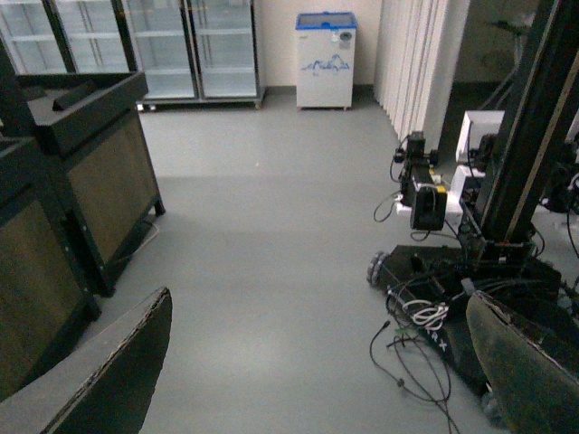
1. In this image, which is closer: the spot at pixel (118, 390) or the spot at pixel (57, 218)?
Measured from the camera, the closer of the spot at pixel (118, 390) and the spot at pixel (57, 218) is the spot at pixel (118, 390).
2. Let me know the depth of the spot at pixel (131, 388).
From the viewpoint of this photo, the spot at pixel (131, 388) is 3.1 in away.
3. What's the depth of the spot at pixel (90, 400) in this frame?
The camera is separated from the spot at pixel (90, 400) by 2.6 in.
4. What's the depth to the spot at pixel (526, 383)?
The camera depth at the spot at pixel (526, 383) is 3.1 in.
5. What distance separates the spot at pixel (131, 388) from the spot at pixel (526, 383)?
Measured in 3D, the distance from the spot at pixel (131, 388) to the spot at pixel (526, 383) is 3.4 in.
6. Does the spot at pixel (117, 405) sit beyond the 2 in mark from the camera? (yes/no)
Yes
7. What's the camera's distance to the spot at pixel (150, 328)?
From where the picture was taken, the spot at pixel (150, 328) is about 3.4 in away.
